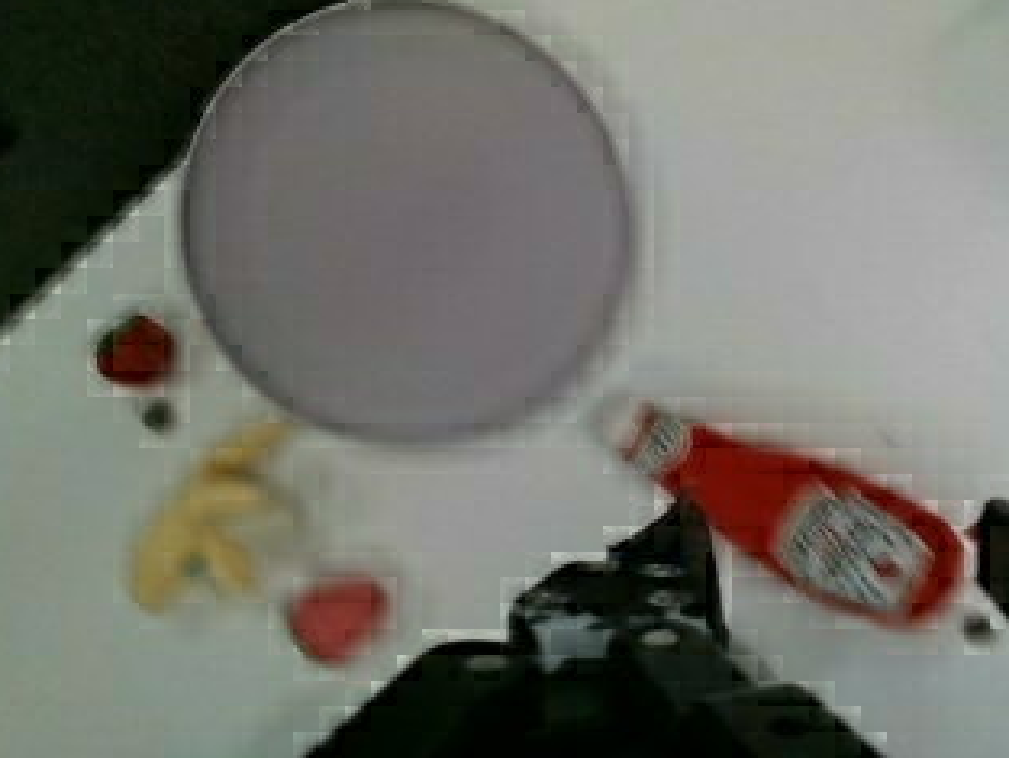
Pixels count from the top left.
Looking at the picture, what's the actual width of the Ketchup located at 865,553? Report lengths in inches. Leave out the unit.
2.4
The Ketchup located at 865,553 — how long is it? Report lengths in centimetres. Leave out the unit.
19.4
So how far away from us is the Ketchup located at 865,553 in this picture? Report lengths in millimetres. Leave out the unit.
519
